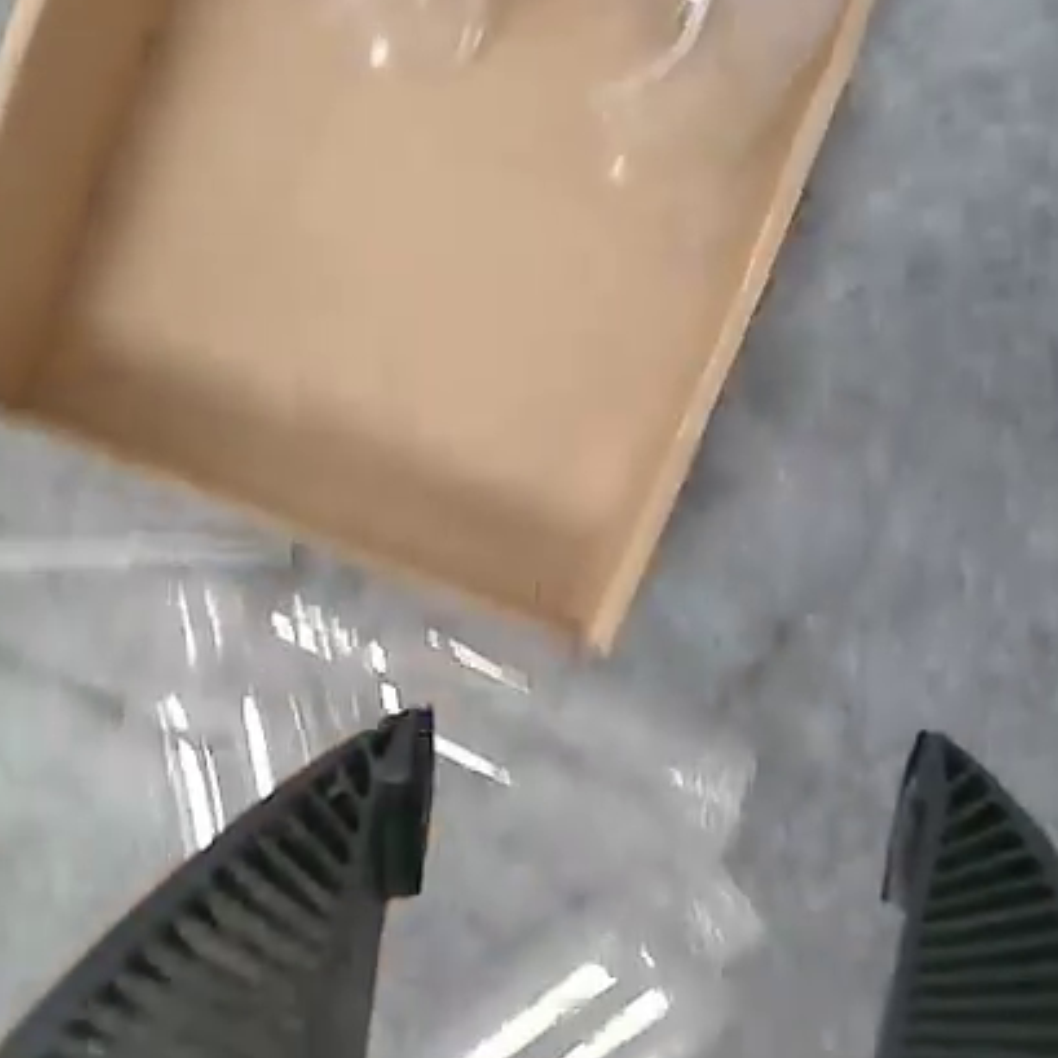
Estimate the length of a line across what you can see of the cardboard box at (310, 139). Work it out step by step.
Actual span ~ 15.5 cm
Endpoints: (10, 28), (755, 305)
Apparent span = sqrt((755 - 10)**2 + (305 - 28)**2) = 795 px
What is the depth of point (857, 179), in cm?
29.9
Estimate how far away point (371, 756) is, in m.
0.121
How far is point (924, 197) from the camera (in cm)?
30.1
